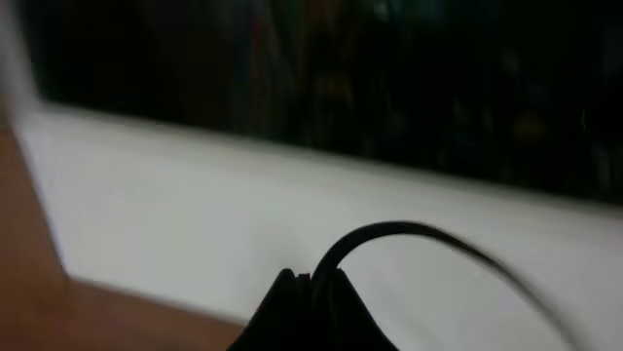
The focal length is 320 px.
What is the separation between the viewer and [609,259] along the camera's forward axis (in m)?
0.45

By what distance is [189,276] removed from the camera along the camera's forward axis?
63.0cm

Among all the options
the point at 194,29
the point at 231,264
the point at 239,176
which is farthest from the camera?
the point at 231,264

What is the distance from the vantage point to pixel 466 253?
0.49 meters

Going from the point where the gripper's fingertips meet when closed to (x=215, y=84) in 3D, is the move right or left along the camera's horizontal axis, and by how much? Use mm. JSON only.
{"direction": "left", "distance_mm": 145}

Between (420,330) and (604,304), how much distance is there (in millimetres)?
279

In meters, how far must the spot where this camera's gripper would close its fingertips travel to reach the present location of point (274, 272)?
0.52

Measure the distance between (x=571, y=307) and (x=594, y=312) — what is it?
3.1 cm

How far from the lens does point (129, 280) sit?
0.67 metres

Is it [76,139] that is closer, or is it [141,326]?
[76,139]

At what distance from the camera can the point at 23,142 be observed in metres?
0.52

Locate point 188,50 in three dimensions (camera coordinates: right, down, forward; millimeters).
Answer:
(-182, -182, 455)

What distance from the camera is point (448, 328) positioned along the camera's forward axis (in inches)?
21.89

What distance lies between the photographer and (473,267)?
0.50 m

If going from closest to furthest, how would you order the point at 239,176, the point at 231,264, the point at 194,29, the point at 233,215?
1. the point at 194,29
2. the point at 239,176
3. the point at 233,215
4. the point at 231,264

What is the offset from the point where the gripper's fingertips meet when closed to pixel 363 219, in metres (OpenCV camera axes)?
(0.080, 0.036, 0.406)

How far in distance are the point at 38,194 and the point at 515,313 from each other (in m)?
0.86

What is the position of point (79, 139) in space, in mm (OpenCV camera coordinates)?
(-401, -61, 535)

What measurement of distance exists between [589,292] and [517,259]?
0.397 feet

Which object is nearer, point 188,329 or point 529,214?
point 529,214

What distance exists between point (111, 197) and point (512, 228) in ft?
2.22

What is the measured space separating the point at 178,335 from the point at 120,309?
14.8 centimetres

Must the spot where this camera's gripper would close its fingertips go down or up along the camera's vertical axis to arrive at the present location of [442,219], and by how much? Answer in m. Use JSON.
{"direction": "down", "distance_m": 0.032}

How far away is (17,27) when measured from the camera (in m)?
0.40

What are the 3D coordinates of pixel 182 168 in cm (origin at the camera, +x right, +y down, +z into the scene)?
(-21.9, -1.3, 52.6)

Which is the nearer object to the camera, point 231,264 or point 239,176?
point 239,176

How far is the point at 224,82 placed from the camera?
0.47 m
